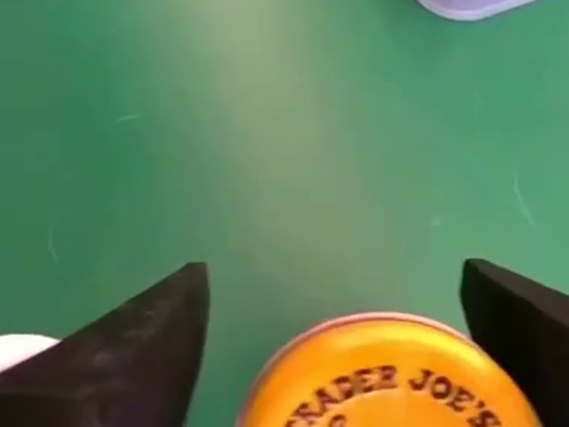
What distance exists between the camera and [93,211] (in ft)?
0.615

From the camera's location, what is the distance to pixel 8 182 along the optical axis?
190mm

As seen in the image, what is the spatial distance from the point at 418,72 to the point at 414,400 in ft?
0.534

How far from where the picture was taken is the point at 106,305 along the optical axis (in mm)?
178

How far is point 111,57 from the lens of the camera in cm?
20.5

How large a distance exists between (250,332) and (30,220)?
96 millimetres

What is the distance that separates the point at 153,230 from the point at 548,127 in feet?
0.539

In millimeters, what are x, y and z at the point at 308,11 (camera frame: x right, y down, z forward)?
(11, -89, 211)

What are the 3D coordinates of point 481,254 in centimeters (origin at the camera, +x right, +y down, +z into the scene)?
(7.5, 1.6, 18.3)

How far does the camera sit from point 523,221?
7.33 inches

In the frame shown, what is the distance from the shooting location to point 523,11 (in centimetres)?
21.1

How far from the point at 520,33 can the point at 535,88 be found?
2.7 centimetres

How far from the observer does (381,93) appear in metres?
0.200

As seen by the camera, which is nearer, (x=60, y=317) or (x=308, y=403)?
(x=308, y=403)

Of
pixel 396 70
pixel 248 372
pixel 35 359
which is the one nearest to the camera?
pixel 35 359

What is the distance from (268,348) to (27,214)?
106 mm

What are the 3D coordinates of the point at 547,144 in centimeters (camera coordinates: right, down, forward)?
(10.7, -2.8, 19.4)

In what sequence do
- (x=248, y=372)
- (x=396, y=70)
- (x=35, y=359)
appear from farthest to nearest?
(x=396, y=70)
(x=248, y=372)
(x=35, y=359)

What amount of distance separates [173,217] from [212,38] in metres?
0.081

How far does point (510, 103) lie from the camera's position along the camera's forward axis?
0.653 ft

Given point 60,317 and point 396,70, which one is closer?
point 60,317

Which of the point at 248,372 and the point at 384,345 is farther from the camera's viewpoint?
the point at 248,372

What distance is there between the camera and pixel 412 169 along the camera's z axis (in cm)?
19.2
